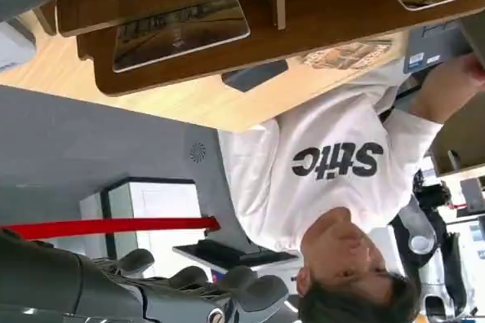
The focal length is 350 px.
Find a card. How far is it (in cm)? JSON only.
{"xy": [181, 32], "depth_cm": 14.6}
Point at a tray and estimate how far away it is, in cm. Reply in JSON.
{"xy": [336, 19], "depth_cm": 17.2}
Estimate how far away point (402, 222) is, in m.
1.647
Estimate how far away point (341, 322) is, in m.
0.626
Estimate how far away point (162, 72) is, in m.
0.180
